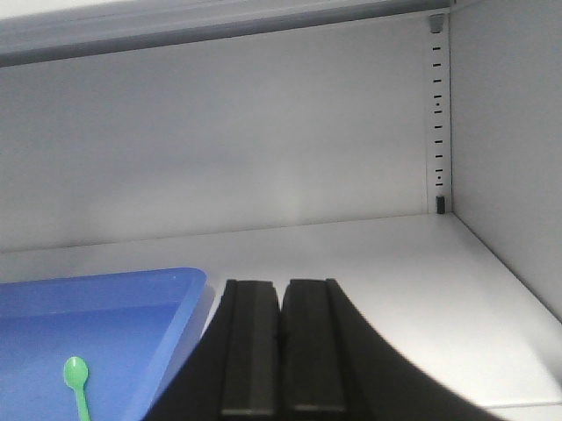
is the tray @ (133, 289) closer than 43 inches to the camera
yep
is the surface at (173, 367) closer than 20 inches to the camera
yep
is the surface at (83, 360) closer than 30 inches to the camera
yep
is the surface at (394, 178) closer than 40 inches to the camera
yep
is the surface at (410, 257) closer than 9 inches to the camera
nope
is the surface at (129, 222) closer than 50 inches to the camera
yep
